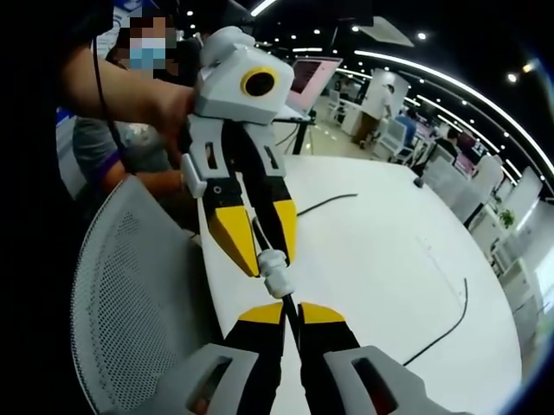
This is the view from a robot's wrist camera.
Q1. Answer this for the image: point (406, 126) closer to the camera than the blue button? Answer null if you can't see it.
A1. null

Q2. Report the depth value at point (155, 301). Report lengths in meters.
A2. 0.17

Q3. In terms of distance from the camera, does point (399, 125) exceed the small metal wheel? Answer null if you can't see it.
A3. null

